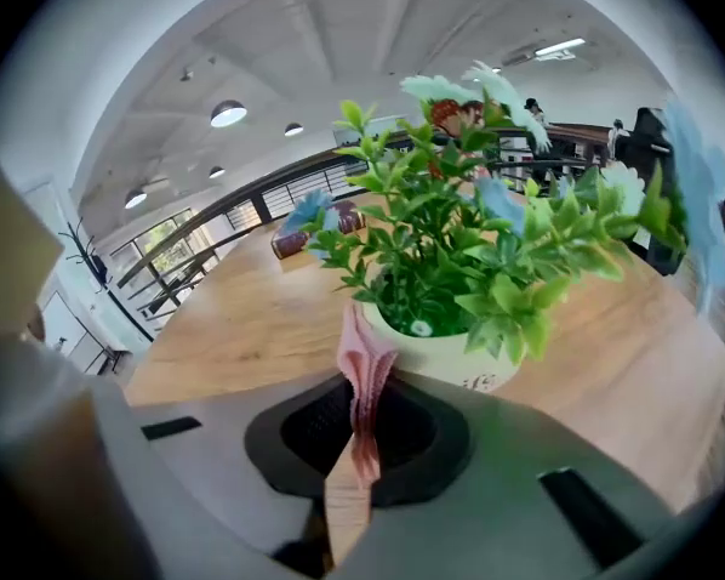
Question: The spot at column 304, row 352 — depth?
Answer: about 19.1 cm

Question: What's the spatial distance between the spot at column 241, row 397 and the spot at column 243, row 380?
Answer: about 2.1 cm

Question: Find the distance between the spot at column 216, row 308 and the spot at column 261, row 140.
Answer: about 598.3 cm

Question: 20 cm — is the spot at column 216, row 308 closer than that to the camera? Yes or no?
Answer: no

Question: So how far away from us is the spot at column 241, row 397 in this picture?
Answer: about 16.2 cm

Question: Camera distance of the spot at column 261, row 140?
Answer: about 381.4 cm

